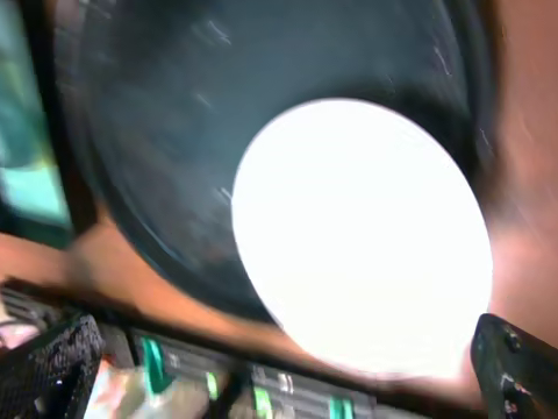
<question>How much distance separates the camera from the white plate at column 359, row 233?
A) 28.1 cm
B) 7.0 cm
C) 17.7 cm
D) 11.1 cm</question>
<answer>A</answer>
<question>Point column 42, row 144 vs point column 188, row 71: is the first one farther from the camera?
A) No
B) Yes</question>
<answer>B</answer>
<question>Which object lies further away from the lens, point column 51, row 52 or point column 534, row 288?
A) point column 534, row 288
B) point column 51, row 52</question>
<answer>B</answer>
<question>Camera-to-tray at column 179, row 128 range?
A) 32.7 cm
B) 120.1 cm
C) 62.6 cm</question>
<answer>A</answer>
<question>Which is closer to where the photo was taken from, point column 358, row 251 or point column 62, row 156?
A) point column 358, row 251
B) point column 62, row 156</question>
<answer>A</answer>
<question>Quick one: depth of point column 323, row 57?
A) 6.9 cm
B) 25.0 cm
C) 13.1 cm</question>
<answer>B</answer>
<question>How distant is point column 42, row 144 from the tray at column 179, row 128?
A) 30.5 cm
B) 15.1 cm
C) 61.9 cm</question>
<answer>B</answer>
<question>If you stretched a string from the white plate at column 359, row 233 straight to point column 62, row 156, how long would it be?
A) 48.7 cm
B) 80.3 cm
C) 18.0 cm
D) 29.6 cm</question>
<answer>D</answer>
